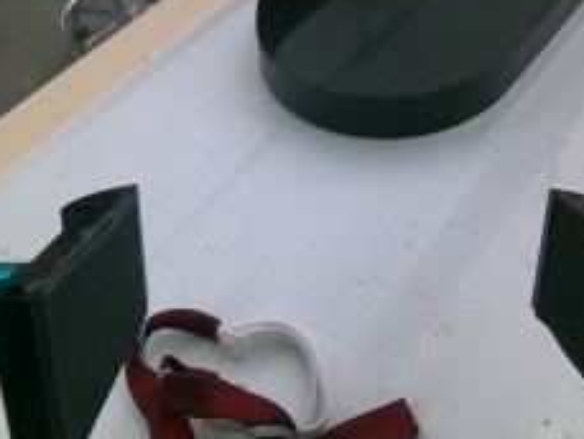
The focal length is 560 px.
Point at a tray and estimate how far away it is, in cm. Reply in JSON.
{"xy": [414, 8], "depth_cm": 34.8}
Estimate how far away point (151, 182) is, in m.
0.29
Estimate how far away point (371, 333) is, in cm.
22.4
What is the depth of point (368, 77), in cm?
31.5
